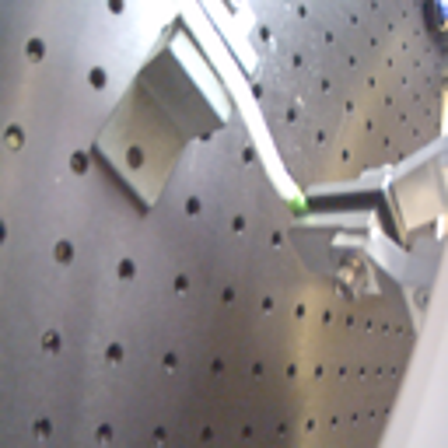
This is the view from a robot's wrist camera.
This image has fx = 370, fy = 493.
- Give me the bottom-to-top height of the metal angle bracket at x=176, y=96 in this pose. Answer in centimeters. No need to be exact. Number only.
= 3
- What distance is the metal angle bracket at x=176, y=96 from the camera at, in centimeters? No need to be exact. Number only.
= 13
